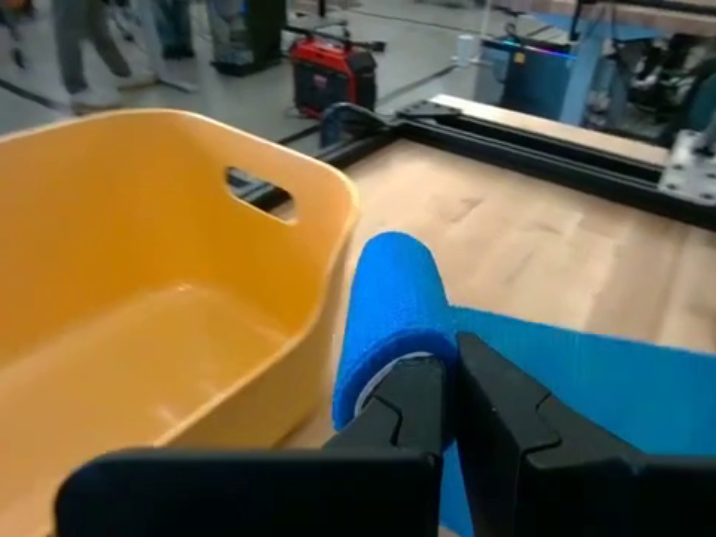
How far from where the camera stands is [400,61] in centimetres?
369.5

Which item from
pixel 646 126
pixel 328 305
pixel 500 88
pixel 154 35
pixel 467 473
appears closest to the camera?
pixel 467 473

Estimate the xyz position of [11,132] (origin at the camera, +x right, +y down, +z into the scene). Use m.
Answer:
(-1.848, -0.729, 2.715)

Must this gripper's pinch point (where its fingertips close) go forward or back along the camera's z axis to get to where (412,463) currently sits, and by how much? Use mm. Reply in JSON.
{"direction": "back", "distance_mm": 74}

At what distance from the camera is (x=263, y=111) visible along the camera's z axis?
9.750 feet

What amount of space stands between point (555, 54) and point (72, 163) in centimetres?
207.9

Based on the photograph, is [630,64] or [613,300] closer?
[613,300]

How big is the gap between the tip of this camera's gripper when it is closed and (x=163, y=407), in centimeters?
20.8

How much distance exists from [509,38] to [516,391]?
239.1cm

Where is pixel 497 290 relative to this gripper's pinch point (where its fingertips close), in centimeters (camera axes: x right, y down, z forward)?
(8.5, -0.4, 24.5)

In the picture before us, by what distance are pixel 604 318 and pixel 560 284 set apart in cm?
4.4

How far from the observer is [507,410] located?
6.7cm

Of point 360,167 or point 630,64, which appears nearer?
point 360,167

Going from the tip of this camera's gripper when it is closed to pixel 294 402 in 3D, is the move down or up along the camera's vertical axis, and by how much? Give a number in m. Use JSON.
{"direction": "down", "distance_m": 0.043}

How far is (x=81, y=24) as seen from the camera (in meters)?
2.972

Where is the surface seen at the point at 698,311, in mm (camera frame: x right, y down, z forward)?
(250, 31, 334)

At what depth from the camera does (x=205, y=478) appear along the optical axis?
0.035 metres

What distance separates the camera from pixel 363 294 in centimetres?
11.8

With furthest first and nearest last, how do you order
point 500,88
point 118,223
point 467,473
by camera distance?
point 500,88
point 118,223
point 467,473

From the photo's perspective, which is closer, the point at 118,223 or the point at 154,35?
the point at 118,223

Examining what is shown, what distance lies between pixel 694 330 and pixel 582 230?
133mm

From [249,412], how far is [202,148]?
16.2cm

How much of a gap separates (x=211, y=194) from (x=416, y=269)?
209 millimetres

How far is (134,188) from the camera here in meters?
0.302

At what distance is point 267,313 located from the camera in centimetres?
31.4

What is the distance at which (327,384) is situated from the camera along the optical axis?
10.97 inches

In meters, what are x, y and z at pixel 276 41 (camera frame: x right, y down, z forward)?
(-0.599, -1.691, 3.647)
